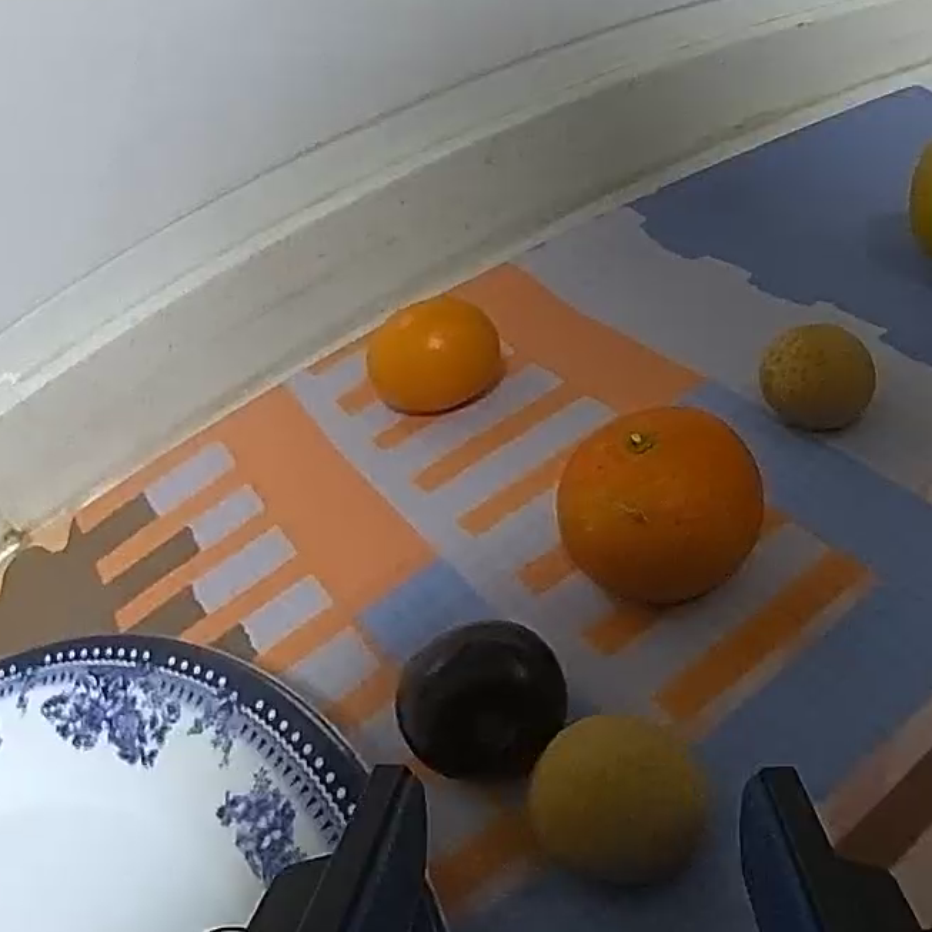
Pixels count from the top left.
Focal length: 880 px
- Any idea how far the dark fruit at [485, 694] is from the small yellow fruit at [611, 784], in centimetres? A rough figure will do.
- 3 cm or so.
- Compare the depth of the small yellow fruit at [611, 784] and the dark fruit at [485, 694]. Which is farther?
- The dark fruit, by depth.
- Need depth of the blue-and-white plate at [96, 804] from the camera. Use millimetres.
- The depth is 164 mm.
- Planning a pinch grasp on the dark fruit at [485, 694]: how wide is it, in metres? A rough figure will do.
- About 0.03 m, judging by the image.
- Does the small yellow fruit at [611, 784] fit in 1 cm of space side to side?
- No
